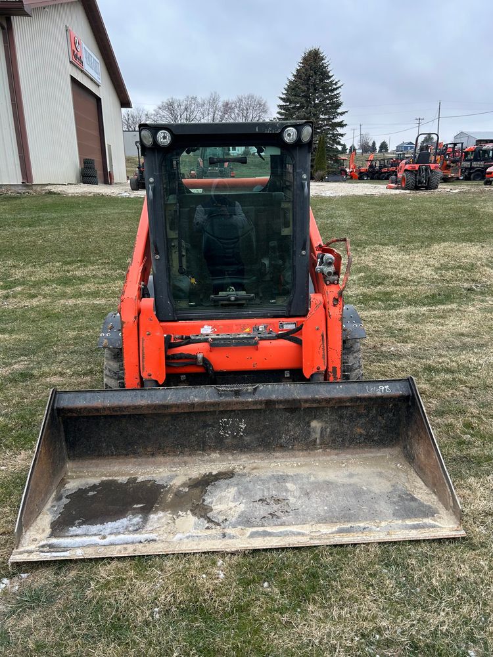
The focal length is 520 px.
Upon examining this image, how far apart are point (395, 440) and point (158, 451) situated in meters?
1.56

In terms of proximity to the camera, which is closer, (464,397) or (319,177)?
(464,397)

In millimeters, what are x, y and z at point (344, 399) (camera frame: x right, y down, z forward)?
(628, 456, 3352)

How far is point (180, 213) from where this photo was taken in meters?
3.64

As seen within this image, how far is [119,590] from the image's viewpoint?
2516 millimetres

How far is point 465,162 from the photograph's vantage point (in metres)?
31.9

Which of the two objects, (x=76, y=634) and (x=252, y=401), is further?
(x=252, y=401)

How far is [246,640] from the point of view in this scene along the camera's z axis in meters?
2.28

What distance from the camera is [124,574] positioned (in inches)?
102

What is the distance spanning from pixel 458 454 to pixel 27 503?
2.79m

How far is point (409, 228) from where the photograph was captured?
13.5 metres

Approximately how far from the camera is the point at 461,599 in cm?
245

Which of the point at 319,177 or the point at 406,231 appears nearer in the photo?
the point at 406,231

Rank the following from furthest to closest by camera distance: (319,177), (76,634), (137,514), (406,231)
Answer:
(319,177) → (406,231) → (137,514) → (76,634)

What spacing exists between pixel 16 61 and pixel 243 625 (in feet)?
62.9

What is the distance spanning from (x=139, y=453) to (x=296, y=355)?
128 cm

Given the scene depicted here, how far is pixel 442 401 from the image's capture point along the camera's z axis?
454 cm

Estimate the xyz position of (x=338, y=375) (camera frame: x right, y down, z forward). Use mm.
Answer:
(655, 336, 3744)

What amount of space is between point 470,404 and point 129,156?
170ft

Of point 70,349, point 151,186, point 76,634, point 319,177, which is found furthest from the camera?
point 319,177

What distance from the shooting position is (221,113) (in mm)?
68688

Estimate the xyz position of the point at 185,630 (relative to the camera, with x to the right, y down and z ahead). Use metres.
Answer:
(-0.27, 1.34, 2.33)

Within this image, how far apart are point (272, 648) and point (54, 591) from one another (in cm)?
108
